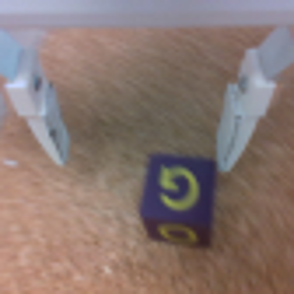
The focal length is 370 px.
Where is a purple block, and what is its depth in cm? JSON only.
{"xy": [176, 204], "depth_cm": 17.3}
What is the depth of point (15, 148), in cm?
24.5
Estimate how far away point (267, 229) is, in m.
0.198
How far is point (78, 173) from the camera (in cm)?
23.0
